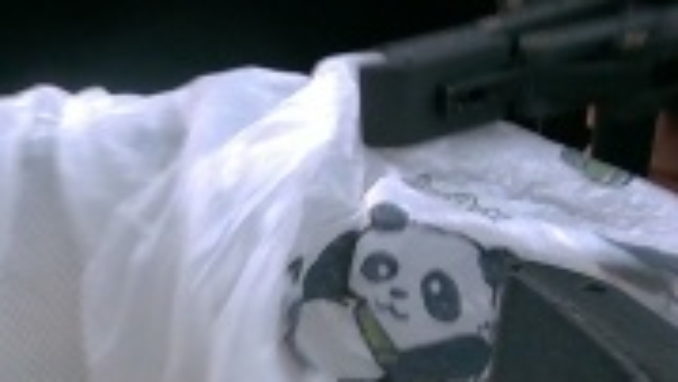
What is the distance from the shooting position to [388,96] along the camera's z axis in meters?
0.225

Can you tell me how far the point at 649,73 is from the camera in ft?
0.771

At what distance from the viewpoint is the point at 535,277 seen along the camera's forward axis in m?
0.101

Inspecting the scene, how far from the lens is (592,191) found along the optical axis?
0.221 m

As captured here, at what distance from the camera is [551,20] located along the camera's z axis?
0.253m

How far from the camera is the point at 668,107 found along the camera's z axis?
23.7 cm

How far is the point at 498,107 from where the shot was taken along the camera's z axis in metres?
0.235

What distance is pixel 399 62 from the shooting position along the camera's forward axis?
226 mm

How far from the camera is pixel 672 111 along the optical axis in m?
0.239
